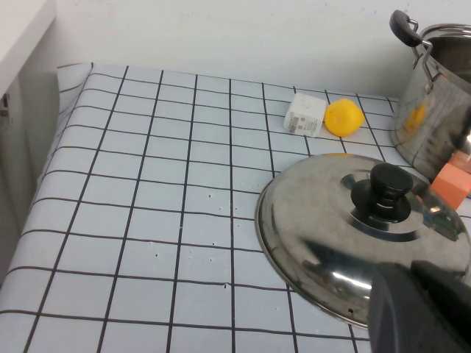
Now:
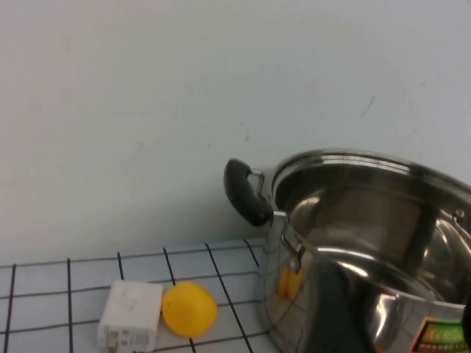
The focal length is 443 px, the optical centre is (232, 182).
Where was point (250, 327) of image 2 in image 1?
[382, 142]
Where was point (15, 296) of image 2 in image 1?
[231, 93]
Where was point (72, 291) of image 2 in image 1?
[265, 99]
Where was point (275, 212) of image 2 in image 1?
[423, 41]
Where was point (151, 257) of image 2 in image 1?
[315, 92]
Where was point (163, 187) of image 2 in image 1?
[334, 40]
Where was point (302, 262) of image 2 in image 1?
[434, 85]
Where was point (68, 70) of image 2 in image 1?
out of view
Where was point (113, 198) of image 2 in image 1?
[298, 44]
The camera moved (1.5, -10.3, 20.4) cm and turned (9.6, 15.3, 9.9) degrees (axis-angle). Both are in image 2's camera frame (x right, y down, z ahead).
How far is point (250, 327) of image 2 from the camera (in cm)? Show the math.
Same point in image 1: (382, 142)
Lens distortion: small
Without the rotation = (382, 142) rotated by (-9.6, -15.3, -9.9) degrees = (256, 203)
Shift in y = 203 - 327 = -124 px
Pixels from centre = 203 - 182 = 21 px
Depth = (focal length * move down - pixels from centre * move ahead) / shift = (443 * (-10.3) - 21 * 20.4) / (-124) = (-4562.9 - 428.4) / (-124) = -4991.3 / (-124) = 40.3 cm
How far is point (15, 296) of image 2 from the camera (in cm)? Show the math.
Same point in image 1: (231, 93)
Lens distortion: small
Without the rotation = (231, 93) rotated by (-9.6, -15.3, -9.9) degrees = (102, 178)
Shift in y = 178 - 296 = -118 px
Pixels from centre = 178 - 182 = -4 px
Depth = (focal length * move down - pixels from centre * move ahead) / shift = (443 * (-10.3) - (-4) * 20.4) / (-118) = (-4562.9 - (-81.6)) / (-118) = -4481.3 / (-118) = 38.0 cm
